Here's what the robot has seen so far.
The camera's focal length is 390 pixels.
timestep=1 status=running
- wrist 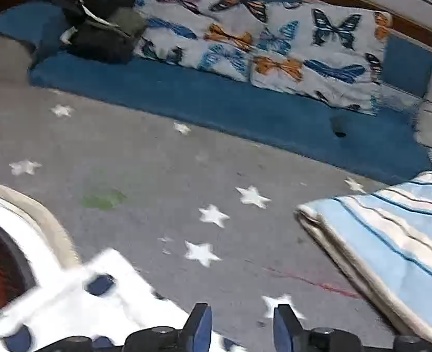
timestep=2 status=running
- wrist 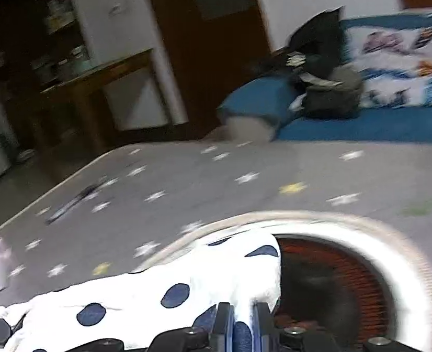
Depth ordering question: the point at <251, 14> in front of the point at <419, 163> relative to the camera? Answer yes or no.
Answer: No
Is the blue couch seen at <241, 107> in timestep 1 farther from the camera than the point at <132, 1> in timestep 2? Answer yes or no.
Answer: No
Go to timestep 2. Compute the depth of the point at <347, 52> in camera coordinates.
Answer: 1.8 meters
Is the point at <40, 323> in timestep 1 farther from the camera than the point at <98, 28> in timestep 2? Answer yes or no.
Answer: No
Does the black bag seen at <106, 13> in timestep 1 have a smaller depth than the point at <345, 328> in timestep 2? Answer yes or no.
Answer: No
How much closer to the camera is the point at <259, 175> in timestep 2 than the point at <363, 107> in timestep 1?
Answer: 1.1 meters
